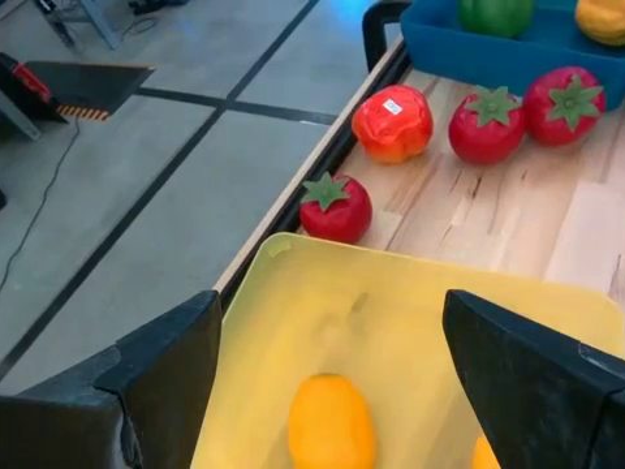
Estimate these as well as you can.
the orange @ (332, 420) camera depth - 274 millimeters.
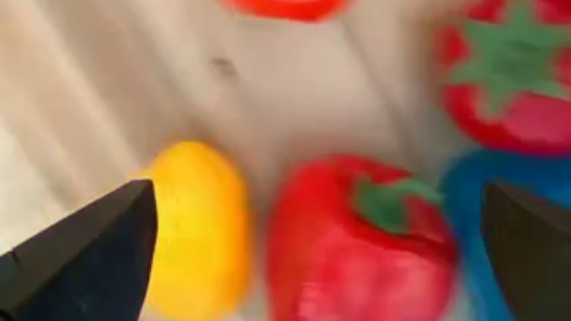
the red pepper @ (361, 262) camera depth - 205 millimeters.
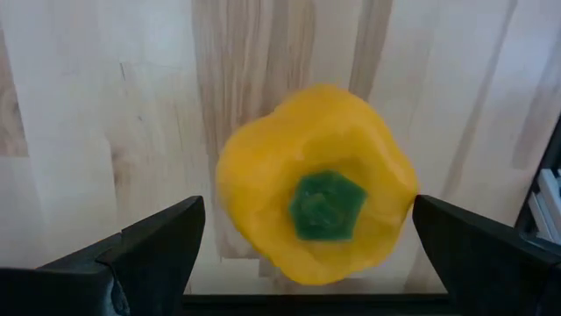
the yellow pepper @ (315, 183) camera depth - 108 millimeters.
